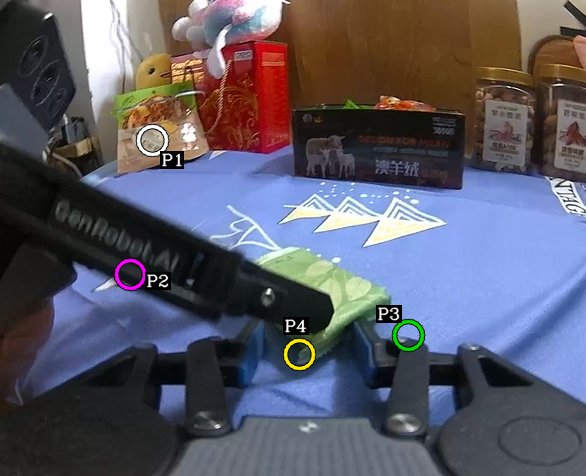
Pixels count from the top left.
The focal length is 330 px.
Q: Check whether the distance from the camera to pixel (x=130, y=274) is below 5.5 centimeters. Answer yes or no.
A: no
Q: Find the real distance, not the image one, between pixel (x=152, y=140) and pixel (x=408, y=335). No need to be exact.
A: 50 centimeters
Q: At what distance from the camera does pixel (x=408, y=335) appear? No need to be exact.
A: 15 centimeters
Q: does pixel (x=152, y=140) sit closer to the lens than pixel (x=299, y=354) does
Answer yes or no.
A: no
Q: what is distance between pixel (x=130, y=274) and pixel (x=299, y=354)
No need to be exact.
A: 9 centimeters
